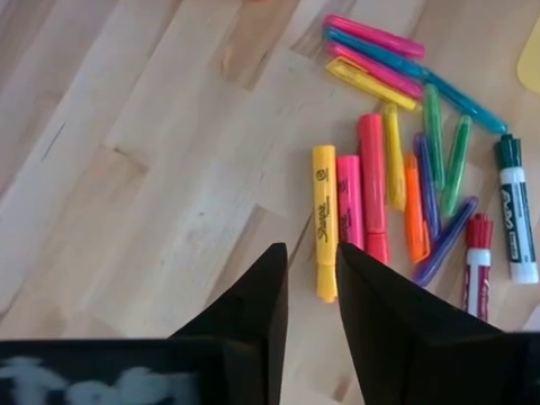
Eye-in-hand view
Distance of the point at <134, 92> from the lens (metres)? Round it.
Looks like 0.30 metres.
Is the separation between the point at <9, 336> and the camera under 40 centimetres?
Yes
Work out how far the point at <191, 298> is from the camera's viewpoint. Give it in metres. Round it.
Looks like 0.29 metres.
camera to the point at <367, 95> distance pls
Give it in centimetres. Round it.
Approximately 30 centimetres.
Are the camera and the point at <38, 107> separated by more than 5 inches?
Yes
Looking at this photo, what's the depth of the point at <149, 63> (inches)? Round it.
Roughly 12 inches from the viewpoint.
